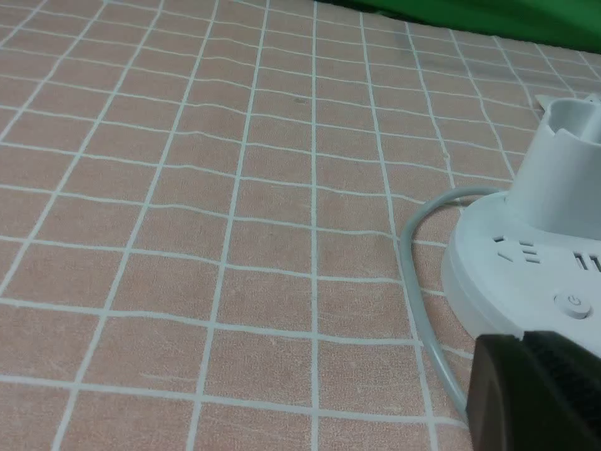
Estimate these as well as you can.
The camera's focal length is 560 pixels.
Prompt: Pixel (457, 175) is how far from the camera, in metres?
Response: 0.406 m

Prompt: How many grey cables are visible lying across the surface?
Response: There is one grey cable visible.

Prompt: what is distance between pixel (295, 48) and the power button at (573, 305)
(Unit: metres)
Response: 0.374 m

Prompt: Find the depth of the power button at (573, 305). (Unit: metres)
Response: 0.267 m

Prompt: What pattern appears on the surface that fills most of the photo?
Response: The surface bears a grid of pale lines on a pinkish-brown background.

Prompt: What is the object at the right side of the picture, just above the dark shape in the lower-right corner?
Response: It is a white device with a rounded base, a raised cylindrical part and a grey cable.

